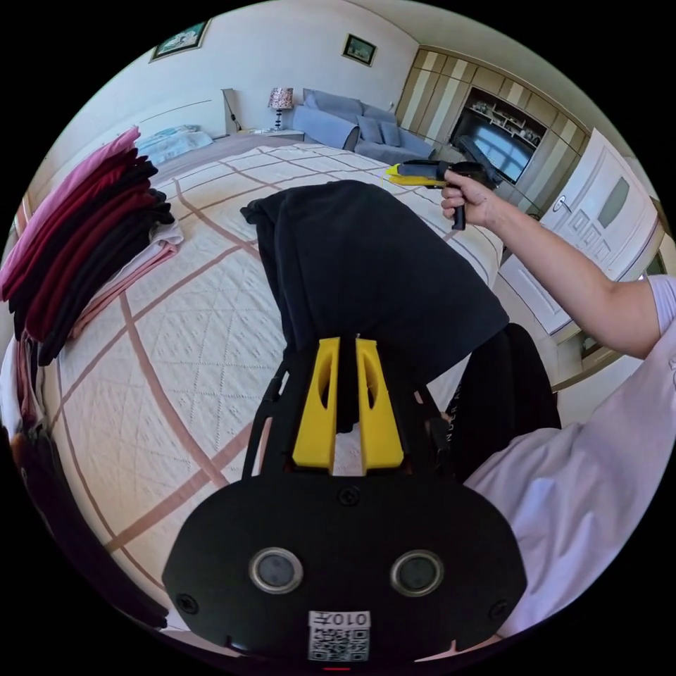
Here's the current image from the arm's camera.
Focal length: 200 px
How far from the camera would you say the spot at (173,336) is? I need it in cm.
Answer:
16.4 cm
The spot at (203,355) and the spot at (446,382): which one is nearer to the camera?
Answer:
the spot at (203,355)
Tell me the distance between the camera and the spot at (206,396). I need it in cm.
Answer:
14.8 cm
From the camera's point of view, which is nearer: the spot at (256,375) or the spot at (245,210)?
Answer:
the spot at (256,375)
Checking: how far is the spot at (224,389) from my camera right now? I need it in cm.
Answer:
15.5 cm
